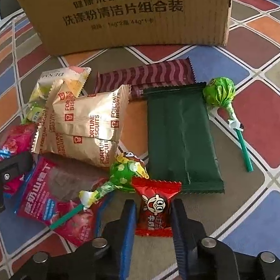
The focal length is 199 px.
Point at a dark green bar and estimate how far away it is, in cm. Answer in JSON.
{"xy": [182, 139], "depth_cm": 13.7}
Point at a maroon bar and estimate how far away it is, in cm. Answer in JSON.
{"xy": [147, 75], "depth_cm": 17.2}
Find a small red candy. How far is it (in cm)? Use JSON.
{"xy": [155, 207], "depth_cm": 11.2}
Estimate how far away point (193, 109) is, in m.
0.145
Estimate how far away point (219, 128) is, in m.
0.148
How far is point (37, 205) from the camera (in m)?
0.125
